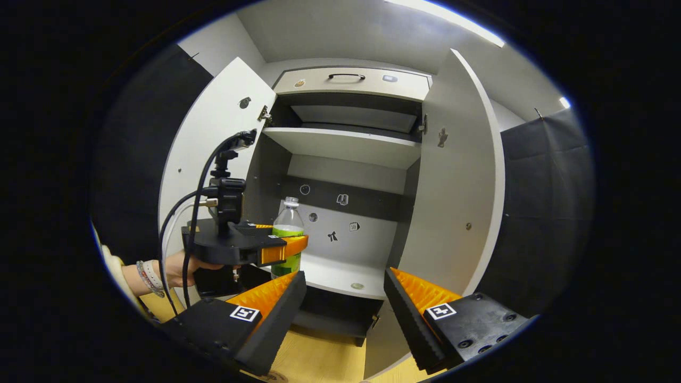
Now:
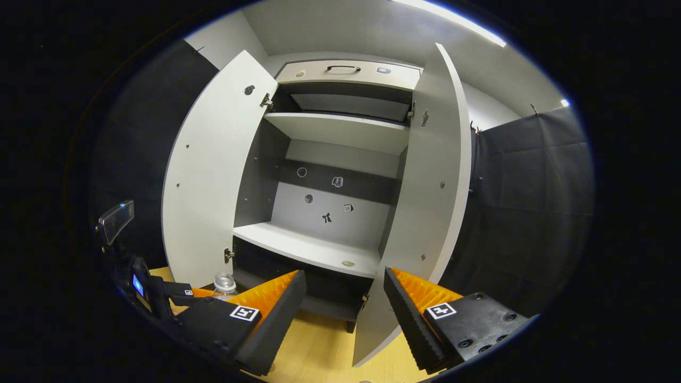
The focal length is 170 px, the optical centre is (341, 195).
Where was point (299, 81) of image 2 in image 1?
[298, 91]
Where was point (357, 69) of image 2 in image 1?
[362, 77]
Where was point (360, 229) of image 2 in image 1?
[368, 247]
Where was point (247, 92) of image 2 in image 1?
[242, 105]
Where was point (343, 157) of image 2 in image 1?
[348, 172]
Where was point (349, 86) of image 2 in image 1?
[353, 97]
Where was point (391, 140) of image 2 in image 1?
[399, 154]
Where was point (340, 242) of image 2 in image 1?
[347, 262]
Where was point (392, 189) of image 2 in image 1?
[399, 206]
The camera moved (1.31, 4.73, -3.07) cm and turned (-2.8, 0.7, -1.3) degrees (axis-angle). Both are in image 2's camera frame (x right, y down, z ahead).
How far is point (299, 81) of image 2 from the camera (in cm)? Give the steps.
In image 1: (298, 91)
Lens distortion: too large to triangulate
Estimated depth ≈ 45.7 cm
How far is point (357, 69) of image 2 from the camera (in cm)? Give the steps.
In image 1: (362, 77)
Lens distortion: too large to triangulate
Estimated depth ≈ 42.6 cm
